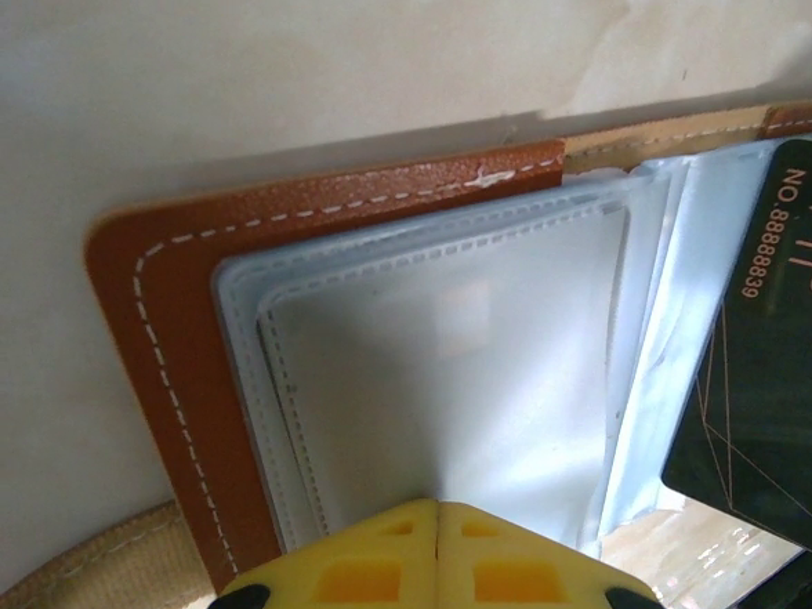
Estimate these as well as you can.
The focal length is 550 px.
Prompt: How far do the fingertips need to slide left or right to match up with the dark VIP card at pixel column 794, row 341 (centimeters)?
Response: 6.8 cm right.

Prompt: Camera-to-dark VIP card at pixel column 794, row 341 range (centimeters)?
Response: About 10.3 cm.

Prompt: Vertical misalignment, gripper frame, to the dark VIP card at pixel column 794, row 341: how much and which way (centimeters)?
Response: 2.5 cm up.

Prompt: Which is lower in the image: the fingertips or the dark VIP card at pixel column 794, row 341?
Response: The fingertips.

